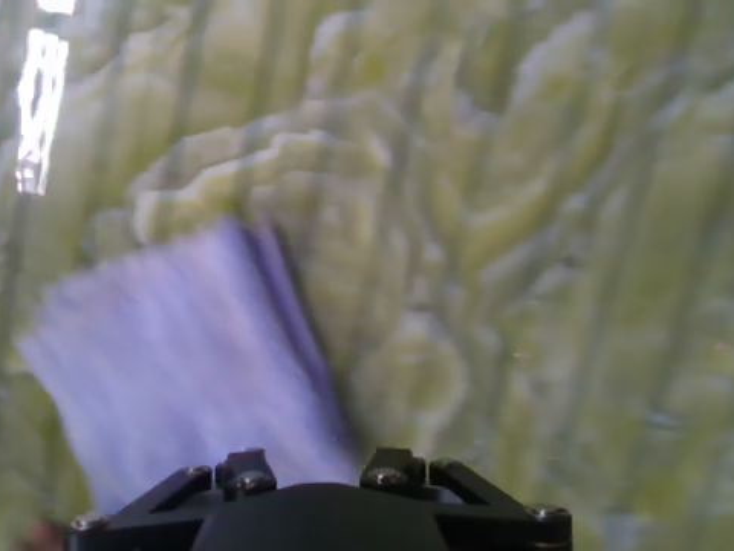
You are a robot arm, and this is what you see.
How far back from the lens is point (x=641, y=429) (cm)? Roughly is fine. 38 centimeters from the camera.
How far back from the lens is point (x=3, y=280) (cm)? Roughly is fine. 39 centimeters from the camera.
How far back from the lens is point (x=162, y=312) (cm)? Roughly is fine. 36 centimeters from the camera.
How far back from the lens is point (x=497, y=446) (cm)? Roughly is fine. 39 centimeters from the camera.
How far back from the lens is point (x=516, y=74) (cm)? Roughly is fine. 35 centimeters from the camera.
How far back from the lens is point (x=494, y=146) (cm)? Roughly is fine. 36 centimeters from the camera.
